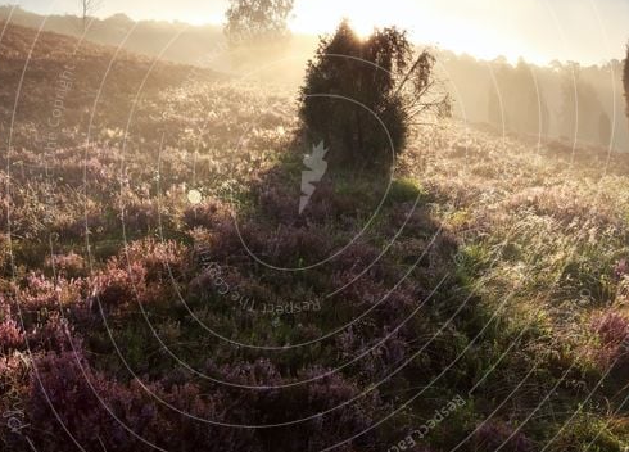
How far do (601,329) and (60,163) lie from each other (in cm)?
1149

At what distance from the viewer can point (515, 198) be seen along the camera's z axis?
1252 centimetres

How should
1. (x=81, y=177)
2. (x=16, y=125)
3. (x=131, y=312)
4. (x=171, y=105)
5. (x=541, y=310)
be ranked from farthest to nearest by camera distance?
(x=171, y=105) > (x=16, y=125) > (x=81, y=177) > (x=541, y=310) > (x=131, y=312)

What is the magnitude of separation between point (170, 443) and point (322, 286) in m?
3.31

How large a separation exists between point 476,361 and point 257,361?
7.98 feet

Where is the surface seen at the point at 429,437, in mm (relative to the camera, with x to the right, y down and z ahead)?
(981, 1799, 4285)

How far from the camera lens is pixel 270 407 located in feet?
14.3

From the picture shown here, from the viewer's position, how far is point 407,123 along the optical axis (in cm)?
1357

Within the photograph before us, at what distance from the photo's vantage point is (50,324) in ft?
16.2

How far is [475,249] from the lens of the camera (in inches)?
338

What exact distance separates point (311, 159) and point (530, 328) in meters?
8.21

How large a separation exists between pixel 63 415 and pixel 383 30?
1191 cm

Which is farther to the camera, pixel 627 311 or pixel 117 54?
pixel 117 54

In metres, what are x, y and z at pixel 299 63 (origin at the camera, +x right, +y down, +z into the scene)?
(-0.45, -4.99, 15.07)

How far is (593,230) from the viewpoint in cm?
971

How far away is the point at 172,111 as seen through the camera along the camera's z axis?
61.1 feet

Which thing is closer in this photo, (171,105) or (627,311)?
(627,311)

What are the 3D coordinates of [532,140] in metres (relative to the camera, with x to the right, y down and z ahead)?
(13.99, -5.52, 31.80)

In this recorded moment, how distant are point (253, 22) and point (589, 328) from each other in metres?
18.8

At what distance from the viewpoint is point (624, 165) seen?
24.0 m

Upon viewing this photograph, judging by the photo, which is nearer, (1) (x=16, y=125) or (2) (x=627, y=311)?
(2) (x=627, y=311)

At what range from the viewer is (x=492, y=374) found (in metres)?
5.32

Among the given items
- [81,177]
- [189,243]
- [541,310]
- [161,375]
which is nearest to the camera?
[161,375]
